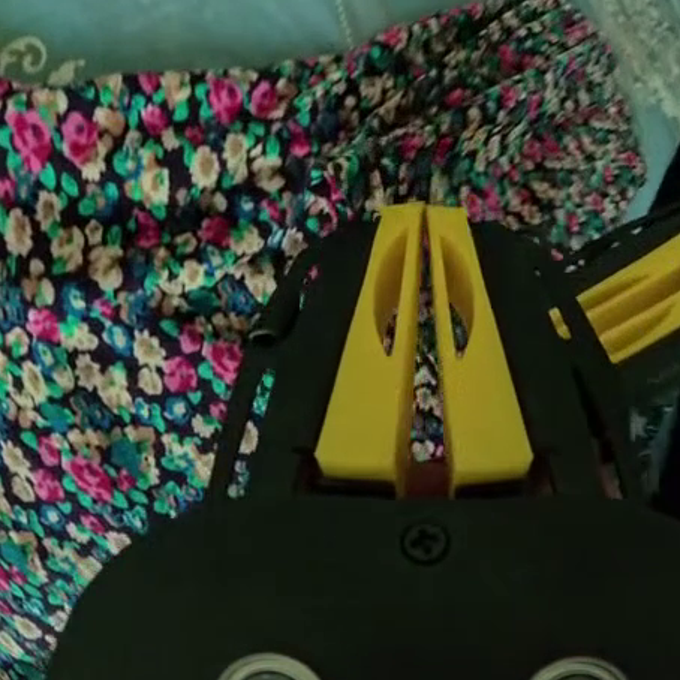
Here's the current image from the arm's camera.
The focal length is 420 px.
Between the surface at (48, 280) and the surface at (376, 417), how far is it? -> around 14.2 cm
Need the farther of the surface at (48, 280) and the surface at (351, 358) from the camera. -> the surface at (48, 280)
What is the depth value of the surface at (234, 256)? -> around 17.8 cm
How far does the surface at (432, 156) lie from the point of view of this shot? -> around 20.7 cm
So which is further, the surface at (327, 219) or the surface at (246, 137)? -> the surface at (327, 219)
